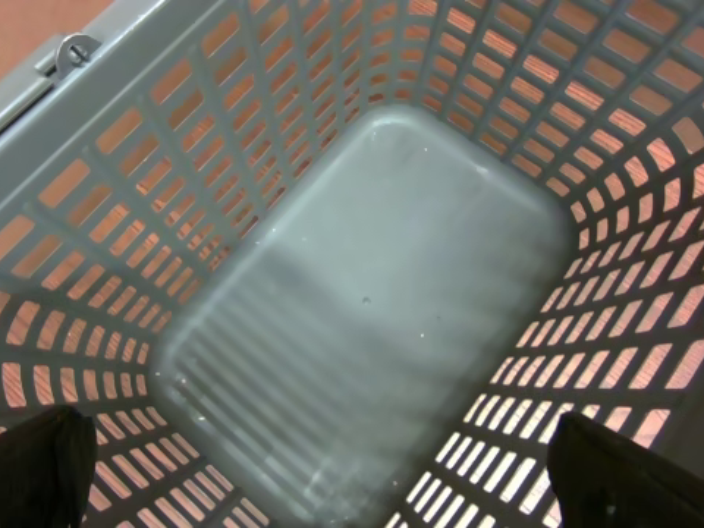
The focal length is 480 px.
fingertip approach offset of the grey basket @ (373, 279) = 25.3cm.
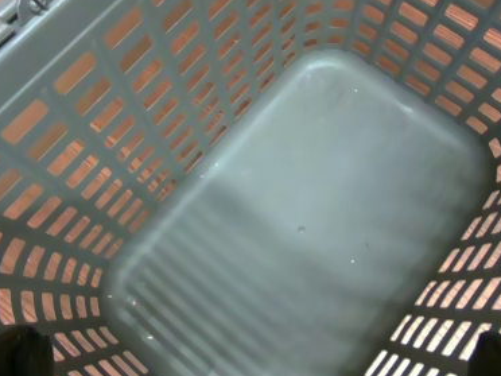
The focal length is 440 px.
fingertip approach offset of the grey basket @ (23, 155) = 12.5cm.
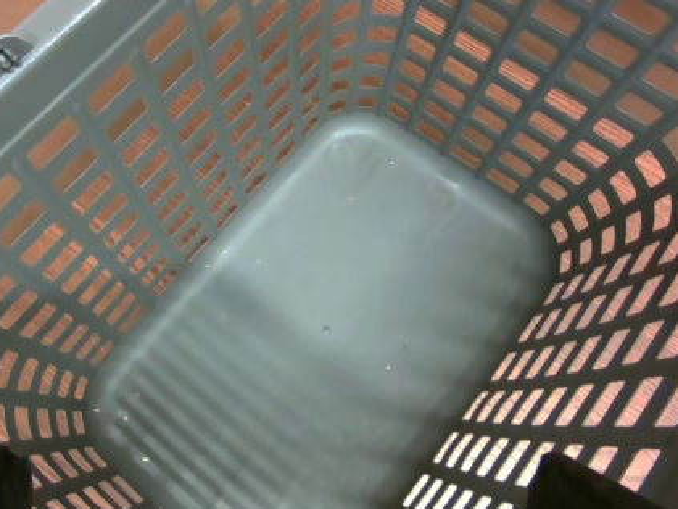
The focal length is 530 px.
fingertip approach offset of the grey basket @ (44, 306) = 18.3cm.
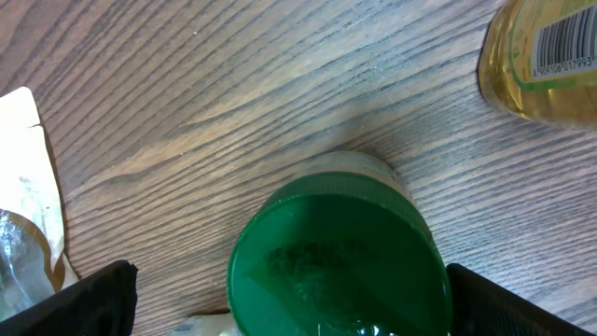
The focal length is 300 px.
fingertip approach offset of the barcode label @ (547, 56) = 2.9cm.
